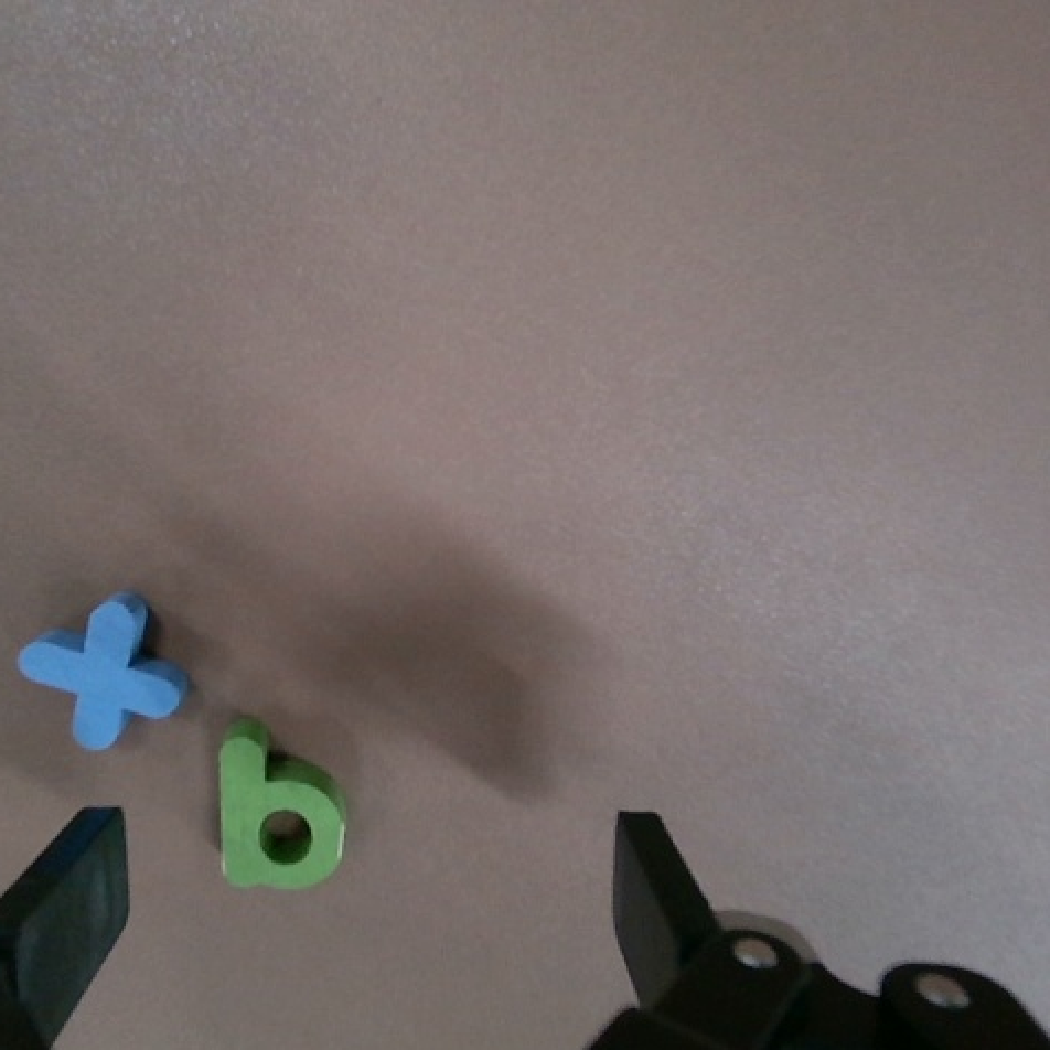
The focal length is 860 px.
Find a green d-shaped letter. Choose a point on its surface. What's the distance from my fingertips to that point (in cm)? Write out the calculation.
Where the fingertips would meet: at (370, 862), depth ≈ 16.4 cm
Green d-shaped letter: at (263, 788), depth ≈ 16.2 cm
Ahead = object depth - fingertip depth = 16.2 - 16.4 = -0.2 cm
Right of the fingertips ≈ -2.0 cm
Down from the fingertips ≈ -1.5 cm
Straight-line distance = sqrt(ahead^2 + right^2 + down^2) = sqrt((-0.2)^2 + (-2.0)^2 + (-1.5)^2) = 2.5 cm
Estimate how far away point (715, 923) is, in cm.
11.7
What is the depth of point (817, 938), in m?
0.180
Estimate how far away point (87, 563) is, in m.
0.159
